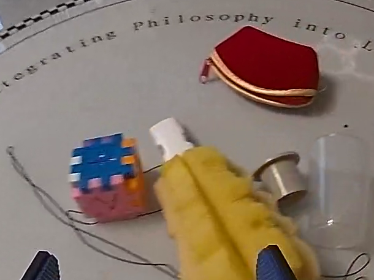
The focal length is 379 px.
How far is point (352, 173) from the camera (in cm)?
22.6
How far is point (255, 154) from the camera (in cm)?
25.1
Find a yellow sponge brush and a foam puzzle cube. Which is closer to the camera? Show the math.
Yellow sponge brush: pixel (219, 233), depth ≈ 15.5 cm
Foam puzzle cube: pixel (105, 187), depth ≈ 20.8 cm
Compare the depths: 15.5 < 20.8
Answer: yellow sponge brush
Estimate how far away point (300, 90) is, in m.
0.25
